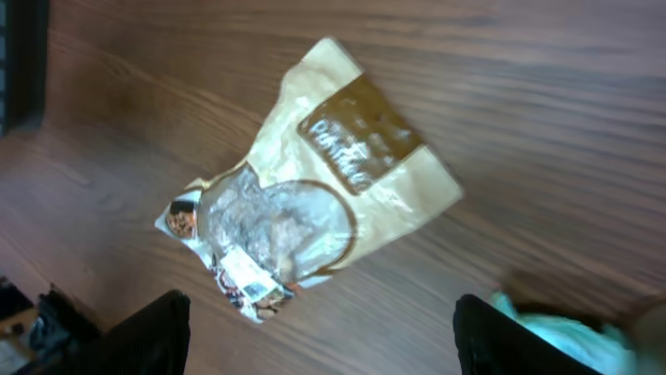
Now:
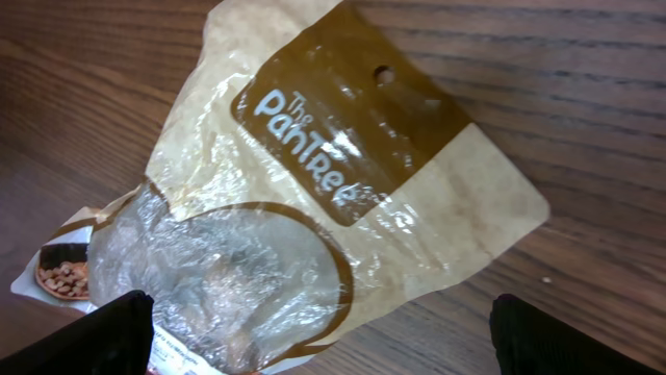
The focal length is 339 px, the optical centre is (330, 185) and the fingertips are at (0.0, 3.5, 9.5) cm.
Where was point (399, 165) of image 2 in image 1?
[386, 164]
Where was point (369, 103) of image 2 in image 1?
[372, 130]
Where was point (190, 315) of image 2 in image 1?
[261, 244]
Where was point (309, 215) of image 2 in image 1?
[335, 188]
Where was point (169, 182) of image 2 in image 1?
[259, 166]
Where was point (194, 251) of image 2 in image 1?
[268, 206]
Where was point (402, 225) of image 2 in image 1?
[386, 197]
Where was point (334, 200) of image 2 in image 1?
[350, 181]
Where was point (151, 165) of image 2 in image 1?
[249, 155]
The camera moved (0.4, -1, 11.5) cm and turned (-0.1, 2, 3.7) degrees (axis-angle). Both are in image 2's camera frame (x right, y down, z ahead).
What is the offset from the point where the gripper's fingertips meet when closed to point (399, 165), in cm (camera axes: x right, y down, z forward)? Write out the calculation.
Same point in image 1: (386, 164)
Lens distortion: small
Without the rotation = (386, 164) rotated by (0.1, -2, -3.7) degrees = (372, 160)
Disparity in x = 372 - 399 = -27 px
Pixels from centre = 372 - 330 = 42 px
Depth = (focal length × move right - pixels from centre × move ahead) / disparity = (339 × 0.4 - 42 × 11.5) / (-27) = (135.6 - 483) / (-27) = -347.4 / (-27) = 12.9 cm
Right of the camera = (x - centre x) × depth / focal length = (399 - 330) × 12.9 / 339 = 2.6 cm
Down from the camera = (y - centre y) × depth / focal length = (165 - 185) × 12.9 / 339 = -0.8 cm
From the fingertips = (right, down, depth) - fingertips = (2.6, -0.8, 12.9) - (0.0, 3.5, 9.5) = (2.6, -4.3, 3.4) cm
Between the fingers? no
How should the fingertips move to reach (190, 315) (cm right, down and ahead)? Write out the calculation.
Same point in image 1: (261, 244)
Lens distortion: small
Without the rotation = (261, 244) rotated by (0.1, -2, -3.7) degrees = (253, 249)
Disparity in y = 249 - 315 = -66 px
Pixels from centre = 249 - 185 = 64 px
Depth = (focal length × move down - pixels from centre × move ahead) / disparity = (339 × (-1) - 64 × 11.5) / (-66) = (-339 - 736) / (-66) = -1075 / (-66) = 16.3 cm
Right of the camera = (x - centre x) × depth / focal length = (190 - 330) × 16.3 / 339 = -6.7 cm
Down from the camera = (y - centre y) × depth / focal length = (315 - 185) × 16.3 / 339 = 6.3 cm
From the fingertips = (right, down, depth) - fingertips = (-6.7, 6.3, 16.3) - (0.0, 3.5, 9.5) = (-6.7, 2.8, 6.8) cm
Between the fingers? no
